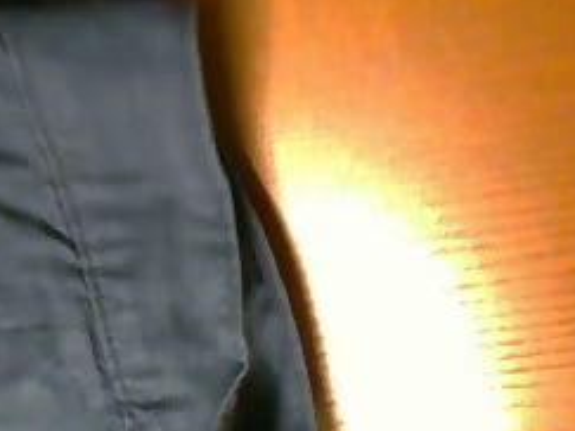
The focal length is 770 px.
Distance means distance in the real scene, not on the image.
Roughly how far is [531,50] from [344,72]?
0.050 m

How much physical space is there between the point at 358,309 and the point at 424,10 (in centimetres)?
8.9

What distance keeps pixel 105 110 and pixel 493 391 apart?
0.462ft

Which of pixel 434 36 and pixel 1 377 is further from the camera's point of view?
pixel 1 377

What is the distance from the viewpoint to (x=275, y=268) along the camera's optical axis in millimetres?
226

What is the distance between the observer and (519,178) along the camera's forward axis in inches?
8.26

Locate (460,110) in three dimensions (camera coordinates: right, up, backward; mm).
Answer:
(48, 29, -206)

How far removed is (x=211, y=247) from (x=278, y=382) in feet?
0.150

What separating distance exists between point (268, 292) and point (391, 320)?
0.126 ft

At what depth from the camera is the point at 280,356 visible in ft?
0.753

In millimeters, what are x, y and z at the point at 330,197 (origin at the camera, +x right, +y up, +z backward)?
(13, 5, -221)

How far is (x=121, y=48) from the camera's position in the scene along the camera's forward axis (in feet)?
0.681

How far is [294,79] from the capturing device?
0.212 meters

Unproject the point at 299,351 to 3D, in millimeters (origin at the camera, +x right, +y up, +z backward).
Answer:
(4, -41, -231)

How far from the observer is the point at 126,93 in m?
0.212

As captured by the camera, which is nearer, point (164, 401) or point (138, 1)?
point (138, 1)

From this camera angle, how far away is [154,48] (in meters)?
0.206

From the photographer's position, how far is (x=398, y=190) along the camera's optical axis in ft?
0.712

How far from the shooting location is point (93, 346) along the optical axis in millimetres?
231

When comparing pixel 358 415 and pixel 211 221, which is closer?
pixel 211 221

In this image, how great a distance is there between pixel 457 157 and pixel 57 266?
0.380 feet
